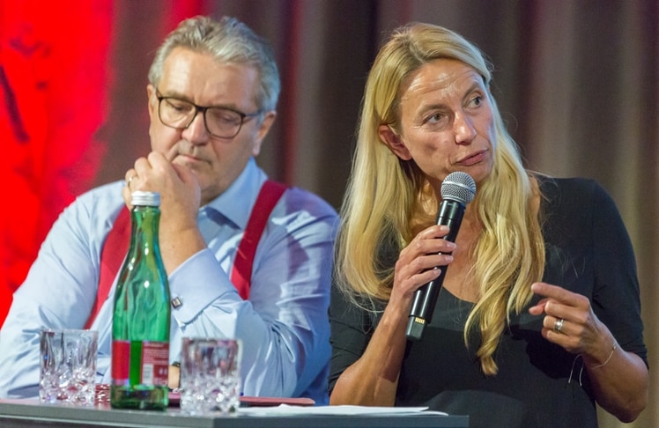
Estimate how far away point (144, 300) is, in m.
4.203
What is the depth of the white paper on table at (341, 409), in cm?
419.5
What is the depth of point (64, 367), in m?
4.306
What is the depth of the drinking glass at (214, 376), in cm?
412.9
